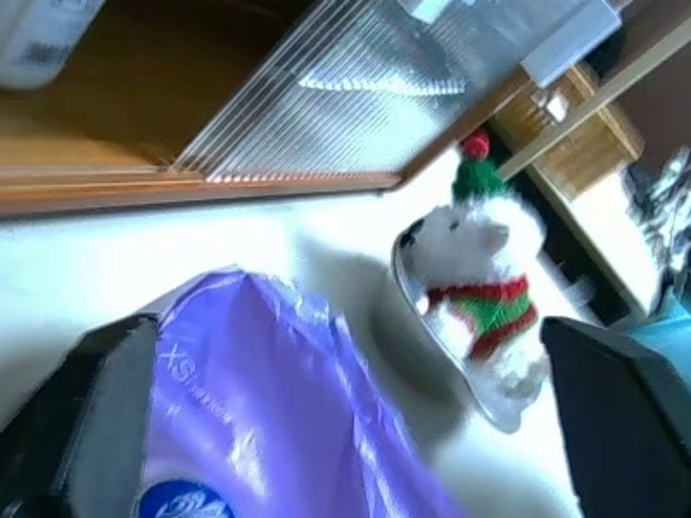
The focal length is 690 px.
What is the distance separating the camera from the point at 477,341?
1.234 feet

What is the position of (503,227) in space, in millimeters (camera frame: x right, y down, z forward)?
(84, -16, 372)

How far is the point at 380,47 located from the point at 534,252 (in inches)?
5.88

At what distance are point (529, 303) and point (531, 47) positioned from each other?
158mm

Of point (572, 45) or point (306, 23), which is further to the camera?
point (572, 45)

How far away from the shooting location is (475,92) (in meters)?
0.443

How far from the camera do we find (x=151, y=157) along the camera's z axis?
0.921ft

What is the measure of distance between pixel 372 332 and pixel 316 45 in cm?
15.9

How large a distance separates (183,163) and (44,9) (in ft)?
0.265

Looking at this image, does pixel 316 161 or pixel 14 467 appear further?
pixel 316 161

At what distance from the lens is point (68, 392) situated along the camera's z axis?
7.9 centimetres

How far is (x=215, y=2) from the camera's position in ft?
1.415

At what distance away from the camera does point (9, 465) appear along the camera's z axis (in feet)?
0.224

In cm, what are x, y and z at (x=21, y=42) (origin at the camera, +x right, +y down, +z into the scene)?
(-11.2, -7.5, 23.2)

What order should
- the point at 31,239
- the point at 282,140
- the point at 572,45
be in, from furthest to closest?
1. the point at 572,45
2. the point at 282,140
3. the point at 31,239

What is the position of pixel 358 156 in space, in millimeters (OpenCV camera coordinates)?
(7, -62, 423)

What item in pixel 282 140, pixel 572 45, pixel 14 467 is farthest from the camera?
pixel 572 45

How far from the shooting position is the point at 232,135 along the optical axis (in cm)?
29.4

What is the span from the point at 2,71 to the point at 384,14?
146mm

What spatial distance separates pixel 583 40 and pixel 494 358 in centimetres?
21.4

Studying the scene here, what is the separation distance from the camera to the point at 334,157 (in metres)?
0.396

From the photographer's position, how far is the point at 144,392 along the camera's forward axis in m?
0.100
